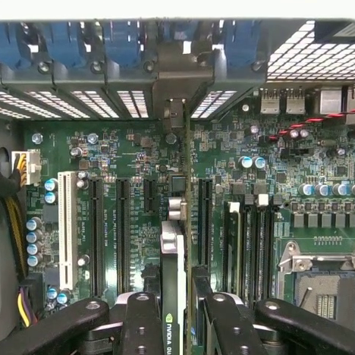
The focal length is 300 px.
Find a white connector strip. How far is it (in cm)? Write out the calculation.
Position in the image: (66, 229)
Opposite edges: (68, 171), (68, 289)
Size in the image = 289 - 171 = 118 px
Actual size: about 8.5 cm
Depth = focal length * actual size / size in the image = 300 * 8.5 / 118 = 21.6 cm
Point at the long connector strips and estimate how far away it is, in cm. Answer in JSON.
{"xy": [123, 234], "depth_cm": 22.6}
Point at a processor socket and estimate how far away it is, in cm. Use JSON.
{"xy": [330, 282], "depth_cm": 22.8}
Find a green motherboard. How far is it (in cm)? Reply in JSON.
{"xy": [280, 165], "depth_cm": 22.5}
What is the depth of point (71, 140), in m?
0.224
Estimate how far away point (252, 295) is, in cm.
22.8
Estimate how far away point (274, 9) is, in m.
0.073
